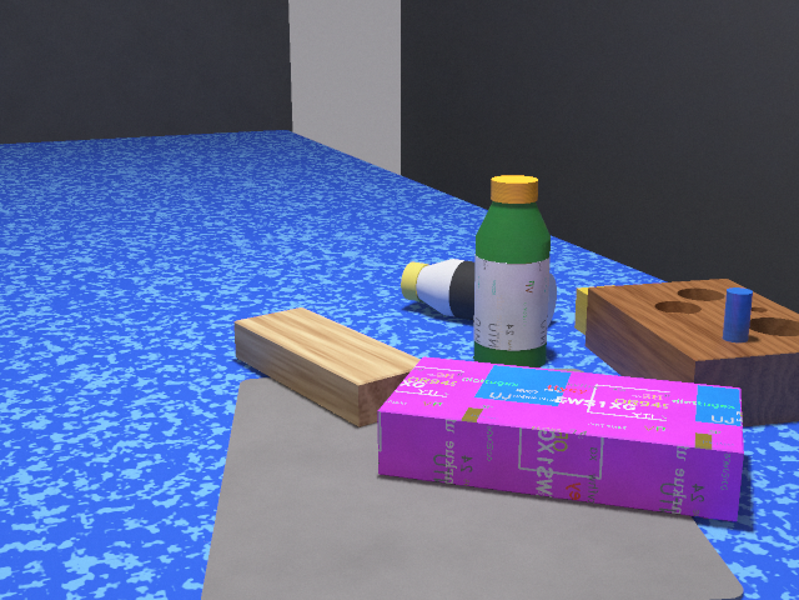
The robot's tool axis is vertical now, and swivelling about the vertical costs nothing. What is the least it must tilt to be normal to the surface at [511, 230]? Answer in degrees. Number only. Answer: 65
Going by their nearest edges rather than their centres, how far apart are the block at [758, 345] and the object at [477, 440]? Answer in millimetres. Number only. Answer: 22
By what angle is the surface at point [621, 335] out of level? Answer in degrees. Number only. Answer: 90
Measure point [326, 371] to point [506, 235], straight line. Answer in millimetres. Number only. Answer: 147
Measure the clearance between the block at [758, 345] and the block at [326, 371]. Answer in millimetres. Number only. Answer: 133
